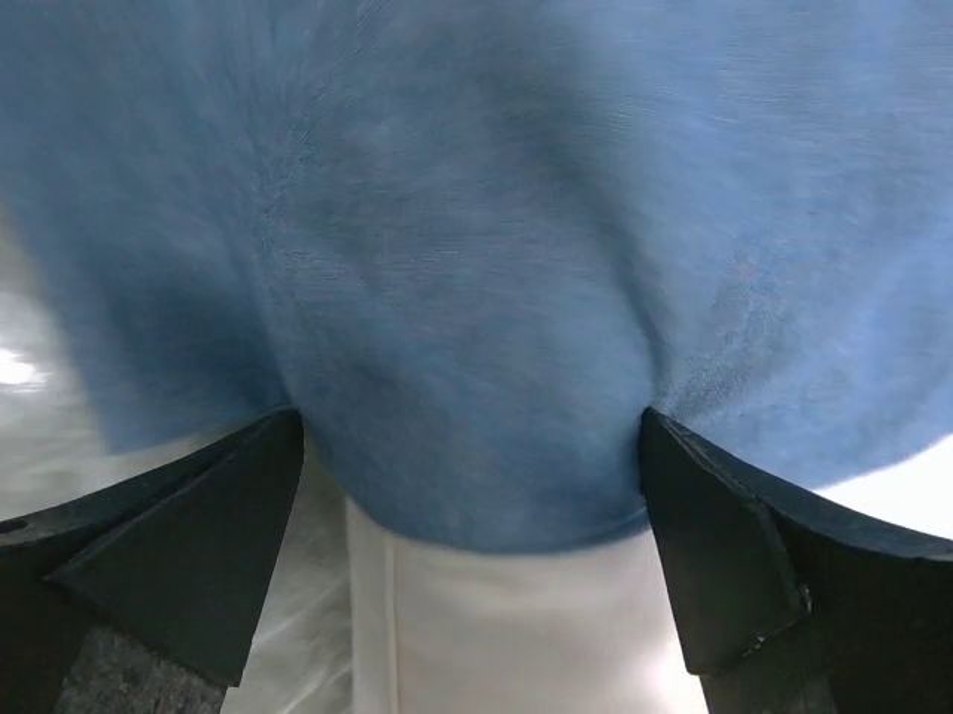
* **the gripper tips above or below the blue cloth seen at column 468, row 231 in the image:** below
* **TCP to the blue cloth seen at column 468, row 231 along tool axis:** 4 centimetres
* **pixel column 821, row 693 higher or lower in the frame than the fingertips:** lower
